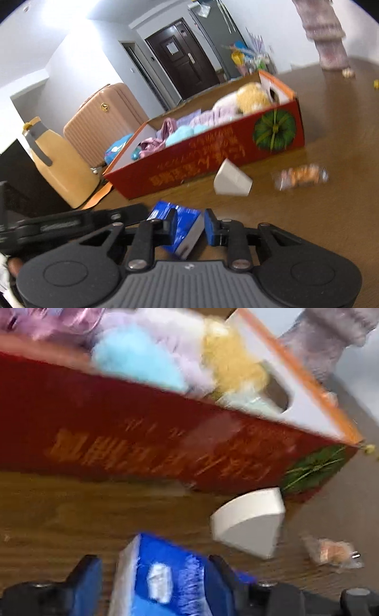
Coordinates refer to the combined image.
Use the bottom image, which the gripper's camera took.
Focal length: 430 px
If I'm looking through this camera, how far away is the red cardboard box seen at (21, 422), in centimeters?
17.8 cm
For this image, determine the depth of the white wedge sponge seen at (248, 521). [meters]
0.247 m
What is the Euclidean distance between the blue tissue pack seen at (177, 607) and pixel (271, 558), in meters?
0.127 m
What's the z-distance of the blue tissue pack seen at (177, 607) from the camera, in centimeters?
16.0 cm
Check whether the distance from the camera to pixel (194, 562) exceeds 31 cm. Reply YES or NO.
NO
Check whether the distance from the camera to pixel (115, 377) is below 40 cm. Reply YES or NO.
YES
